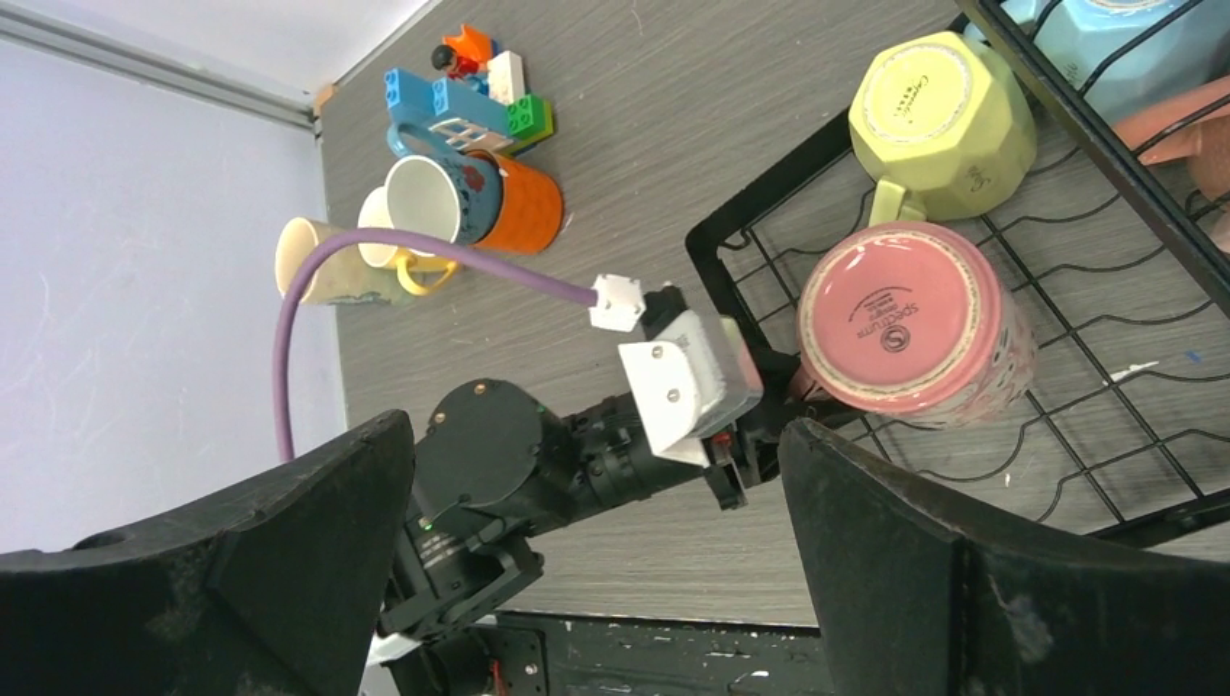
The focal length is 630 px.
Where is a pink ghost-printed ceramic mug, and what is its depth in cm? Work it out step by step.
Position in the image: (915, 337)
Opposite edges: (896, 417), (943, 227)
Size in the image = sqrt((943 - 896)**2 + (417 - 227)**2) = 196 px
Actual size ~ 8.3 cm
Depth = focal length * actual size / size in the image = 630 * 8.3 / 196 = 26.7 cm
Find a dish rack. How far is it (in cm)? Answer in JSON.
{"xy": [1100, 457], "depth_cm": 34.4}
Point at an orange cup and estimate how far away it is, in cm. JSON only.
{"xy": [522, 232], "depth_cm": 58.6}
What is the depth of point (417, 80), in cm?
54.7
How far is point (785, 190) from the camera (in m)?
0.45
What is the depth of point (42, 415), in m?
0.67
